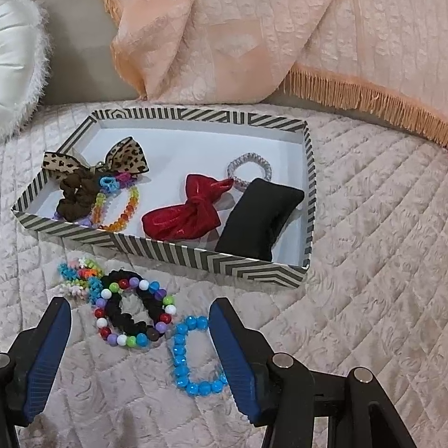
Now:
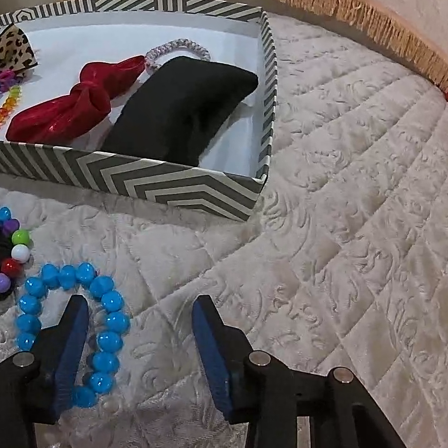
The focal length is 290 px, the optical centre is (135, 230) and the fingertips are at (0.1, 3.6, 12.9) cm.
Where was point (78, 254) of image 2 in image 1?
[204, 310]
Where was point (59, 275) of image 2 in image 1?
[197, 322]
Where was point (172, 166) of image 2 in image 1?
[262, 262]
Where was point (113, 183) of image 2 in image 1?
[225, 269]
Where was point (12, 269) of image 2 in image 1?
[167, 319]
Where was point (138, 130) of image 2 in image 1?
[241, 239]
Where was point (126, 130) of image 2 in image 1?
[232, 238]
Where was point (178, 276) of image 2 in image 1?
[262, 320]
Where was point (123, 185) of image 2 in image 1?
[231, 270]
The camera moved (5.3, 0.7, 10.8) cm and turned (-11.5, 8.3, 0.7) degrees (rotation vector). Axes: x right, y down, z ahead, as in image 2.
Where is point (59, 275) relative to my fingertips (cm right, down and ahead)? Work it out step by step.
Match in image 1: (197, 322)
Lens distortion: too large to triangulate
Depth by eye ≈ 13.1 cm
Right of the camera = (x − centre x) × depth ÷ focal length = (59 − 135) × 13.1 ÷ 290 = -3.4 cm
Down from the camera = (y − centre y) × depth ÷ focal length = (275 − 230) × 13.1 ÷ 290 = 2.0 cm
Offset = (right, down, depth) − fingertips = (-3.4, 2.0, 13.1) − (0.1, 3.6, 12.9) = (-3.5, -1.6, 0.2) cm
Would the fingertips close on that exact spot? maybe
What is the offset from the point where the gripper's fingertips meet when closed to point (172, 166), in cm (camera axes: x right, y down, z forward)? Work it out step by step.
Match in image 1: (262, 262)
Lens distortion: too large to triangulate
Depth by eye ≈ 11.6 cm
Right of the camera = (x − centre x) × depth ÷ focal length = (172 − 135) × 11.6 ÷ 290 = 1.5 cm
Down from the camera = (y − centre y) × depth ÷ focal length = (166 − 230) × 11.6 ÷ 290 = -2.6 cm
Offset = (right, down, depth) − fingertips = (1.5, -2.6, 11.6) − (0.1, 3.6, 12.9) = (1.4, -6.2, -1.3) cm
Would the fingertips close on that exact spot? no
